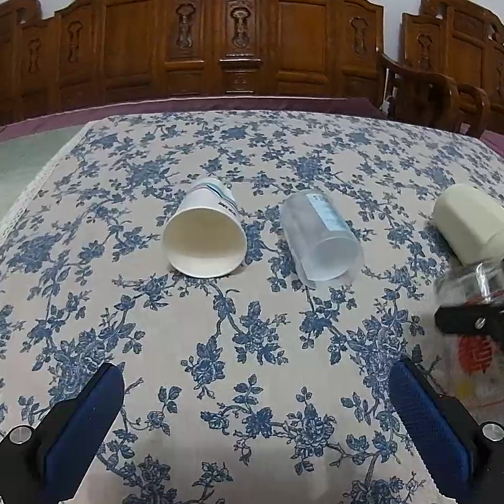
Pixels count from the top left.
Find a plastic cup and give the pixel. x=323, y=242
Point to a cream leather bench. no cream leather bench visible
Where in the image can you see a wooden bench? x=226, y=40
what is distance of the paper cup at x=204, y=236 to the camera 26.8 centimeters
